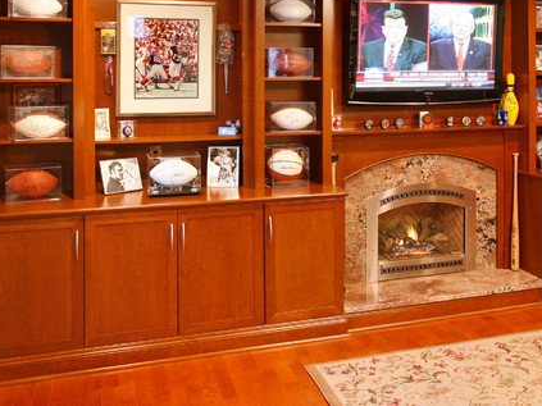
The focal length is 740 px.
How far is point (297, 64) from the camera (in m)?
4.688
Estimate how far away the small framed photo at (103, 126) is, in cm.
445.3
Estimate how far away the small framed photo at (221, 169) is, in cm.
466.8
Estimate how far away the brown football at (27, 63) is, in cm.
406.6
